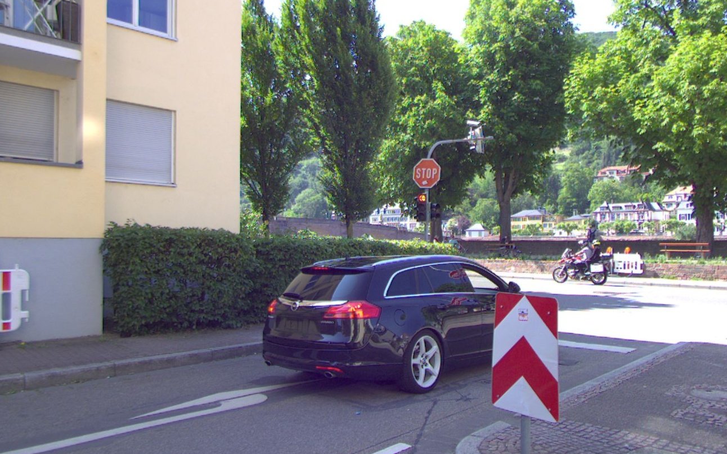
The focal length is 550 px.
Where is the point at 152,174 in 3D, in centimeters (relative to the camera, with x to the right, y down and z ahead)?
(-412, -99, 1070)

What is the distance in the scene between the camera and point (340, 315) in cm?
550

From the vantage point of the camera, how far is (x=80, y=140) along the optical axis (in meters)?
8.49

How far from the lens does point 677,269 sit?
81.1ft

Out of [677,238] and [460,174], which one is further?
[460,174]

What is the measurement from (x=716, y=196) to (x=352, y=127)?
22.0 m

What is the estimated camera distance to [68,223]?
836 centimetres

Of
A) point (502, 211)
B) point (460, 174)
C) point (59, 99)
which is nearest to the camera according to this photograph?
point (59, 99)

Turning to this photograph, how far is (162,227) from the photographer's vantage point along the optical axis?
909 cm

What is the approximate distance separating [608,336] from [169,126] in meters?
8.97

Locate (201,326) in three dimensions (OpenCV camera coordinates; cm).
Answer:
(-272, 159, 919)

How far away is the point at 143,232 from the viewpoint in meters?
8.44

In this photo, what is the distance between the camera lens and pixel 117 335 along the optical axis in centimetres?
808

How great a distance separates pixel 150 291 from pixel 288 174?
14952mm

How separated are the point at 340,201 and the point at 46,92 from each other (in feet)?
34.4

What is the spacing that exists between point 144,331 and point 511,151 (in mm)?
29480

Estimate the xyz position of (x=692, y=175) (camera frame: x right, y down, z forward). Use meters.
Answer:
(15.76, -2.36, 27.12)

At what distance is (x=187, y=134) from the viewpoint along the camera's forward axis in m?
11.2

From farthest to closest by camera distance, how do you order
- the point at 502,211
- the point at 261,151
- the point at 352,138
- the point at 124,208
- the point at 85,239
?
the point at 502,211 > the point at 261,151 > the point at 352,138 > the point at 124,208 > the point at 85,239

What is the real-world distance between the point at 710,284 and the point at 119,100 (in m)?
20.9

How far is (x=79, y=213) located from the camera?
846 centimetres

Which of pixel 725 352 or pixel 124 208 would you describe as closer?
pixel 725 352

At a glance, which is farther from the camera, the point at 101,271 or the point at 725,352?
the point at 101,271
